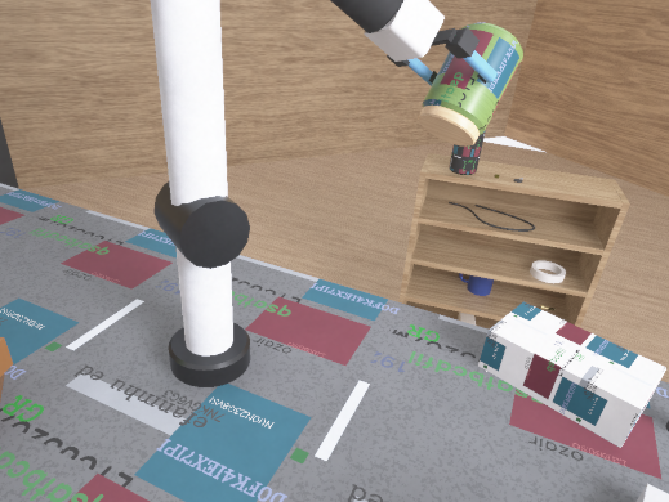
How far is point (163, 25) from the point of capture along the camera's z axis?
1.357 feet

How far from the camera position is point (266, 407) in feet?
1.842

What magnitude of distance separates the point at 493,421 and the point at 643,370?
0.603 feet

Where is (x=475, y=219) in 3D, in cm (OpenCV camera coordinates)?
(43.8, -9.8, 156.7)

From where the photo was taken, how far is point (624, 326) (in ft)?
7.125

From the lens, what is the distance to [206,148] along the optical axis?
46.6cm

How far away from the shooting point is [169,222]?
19.61 inches

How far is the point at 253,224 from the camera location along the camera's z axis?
109.89 inches

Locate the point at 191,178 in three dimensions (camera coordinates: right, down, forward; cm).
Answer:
(-13.8, -7.0, 47.4)

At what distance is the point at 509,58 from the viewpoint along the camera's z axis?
2.071 ft

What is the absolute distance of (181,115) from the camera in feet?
1.461

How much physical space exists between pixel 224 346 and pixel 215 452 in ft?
0.415

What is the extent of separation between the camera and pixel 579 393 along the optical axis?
565 millimetres

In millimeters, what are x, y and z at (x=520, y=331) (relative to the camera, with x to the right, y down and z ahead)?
(233, 102, 626)
